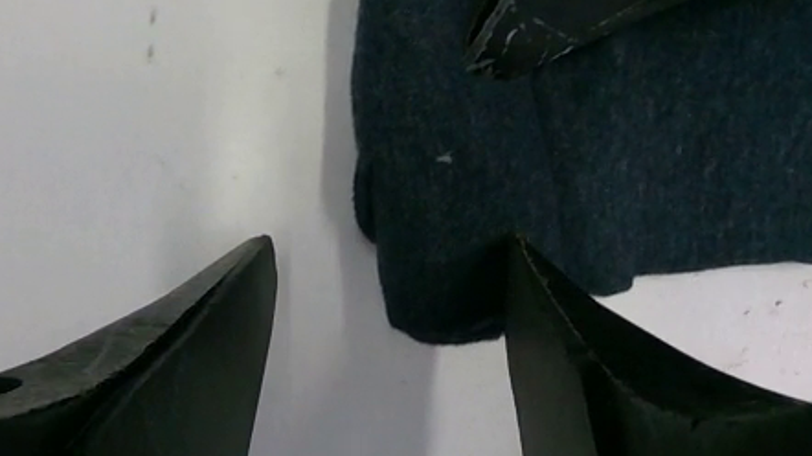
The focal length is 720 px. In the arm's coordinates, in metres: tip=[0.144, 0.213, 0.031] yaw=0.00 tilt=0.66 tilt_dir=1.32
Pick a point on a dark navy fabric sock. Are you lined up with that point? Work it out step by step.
Dark navy fabric sock: at (761, 124)
Spot straight below the gripper: (383, 250)
Gap right in the picture: about 0.097 m
Gap up in the picture: about 0.021 m
Picture right, in the arm's axes = (cos(yaw), sin(yaw)) = (cos(0.00), sin(0.00)) = (1.000, 0.000)
Picture up, in the arm's axes = (-sin(yaw), cos(yaw)) = (0.000, 1.000)
Move = gap right * picture right + gap up * picture up = 0.097 * (1.000, 0.000) + 0.021 * (0.000, 1.000) = (0.097, 0.021) m
Target = tip + move = (0.144, 0.213) + (0.097, 0.021) = (0.241, 0.234) m
Length of the move = sqrt(0.097^2 + 0.021^2) = 0.099 m
Lined up (within 0.02 m)? 0.099 >= 0.02, so no
